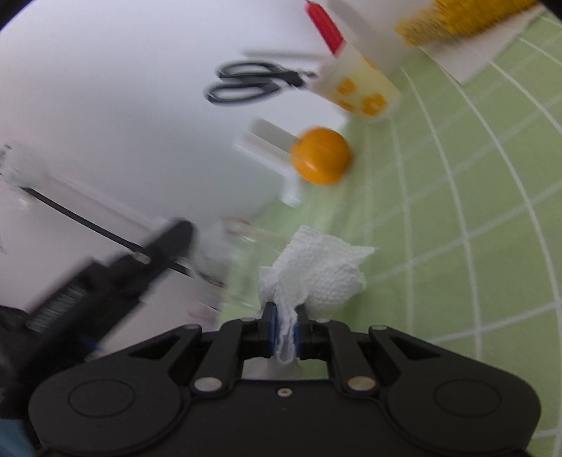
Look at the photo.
Of the crumpled paper towel seen at (315, 271) and pixel (311, 441), the one farther from the camera is the crumpled paper towel seen at (315, 271).
Pixel (467, 161) is at a depth of 0.12 m.
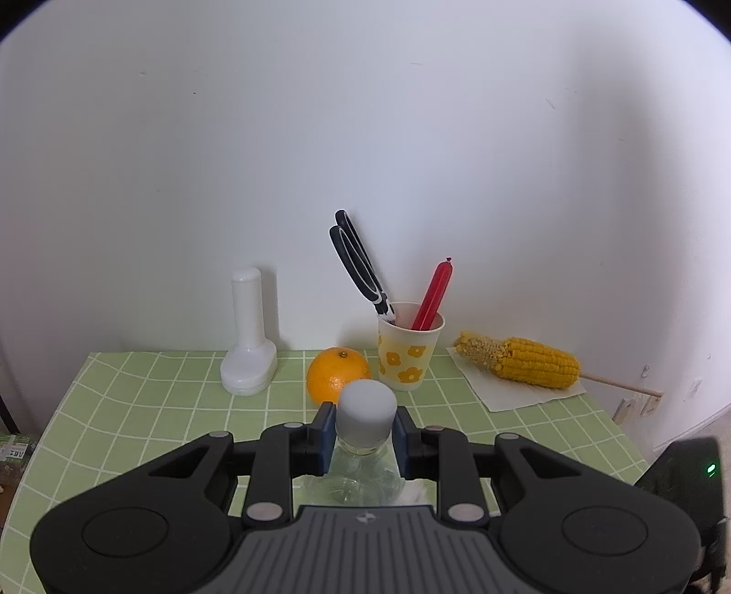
The white plastic stand seen at (248, 334) is at a depth of 0.37 m.
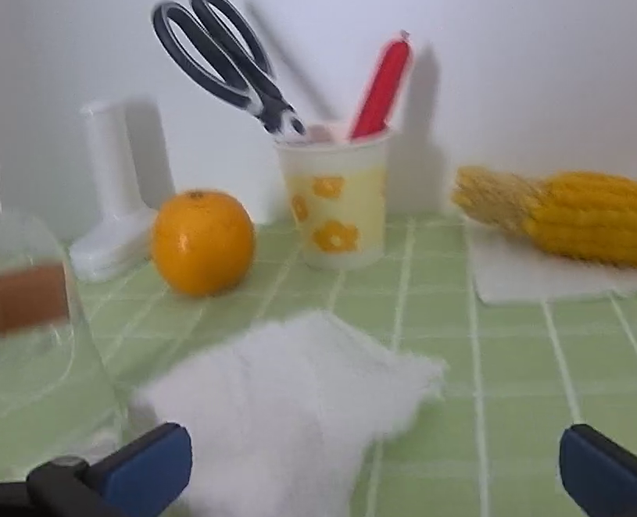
The corn cob seen at (610, 220) is at a depth of 0.28 m.
